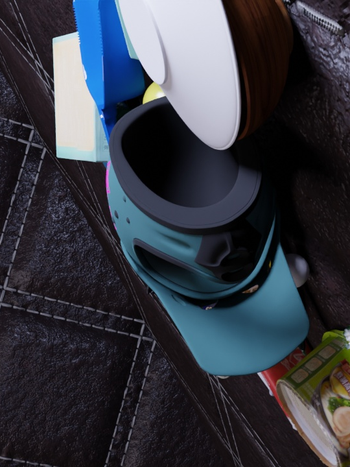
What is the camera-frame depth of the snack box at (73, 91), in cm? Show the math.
Edges: (76, 32), (81, 160)
Actual span parallel to the image plane ≈ 20.0 cm
Span in pixels = √((81 − 76)² + (160 − 32)²) = 128 px
Focal length ≈ 590 px
Distance from the camera = focal length × actual span ÷ span in pixels = 590 × 20.0 ÷ 128 = 92.2 cm
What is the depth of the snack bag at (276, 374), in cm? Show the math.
Edges: (259, 372), (297, 429)
Actual span parallel to the image plane ≈ 9.6 cm
Span in pixels = √((297 − 259)² + (429 − 372)²) = 69 px
Distance from the camera = focal length × actual span ÷ span in pixels = 590 × 9.6 ÷ 69 = 82.1 cm
